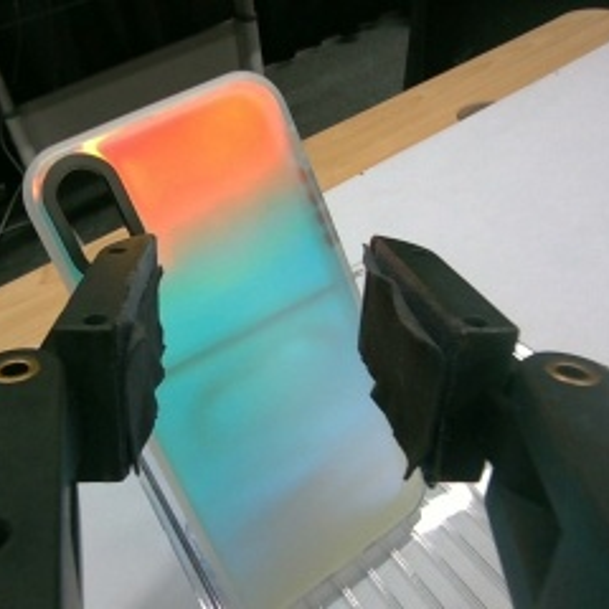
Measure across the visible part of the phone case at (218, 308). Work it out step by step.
Actual size: about 14.9 cm
Edges: (137, 111), (329, 575)
Size in pixels = sqrt((329 - 137)^2 + (575 - 111)^2) = 502 px
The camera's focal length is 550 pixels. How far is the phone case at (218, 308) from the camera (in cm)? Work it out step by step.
Depth = focal length * actual size / size in pixels = 550 * 14.9 / 502 = 16.3 cm
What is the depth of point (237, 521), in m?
0.159
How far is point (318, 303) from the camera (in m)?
0.159
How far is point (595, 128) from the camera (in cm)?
35.0
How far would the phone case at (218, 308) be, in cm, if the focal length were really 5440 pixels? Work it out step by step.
Depth = focal length * actual size / size in pixels = 5440 * 14.9 / 502 = 161.5 cm
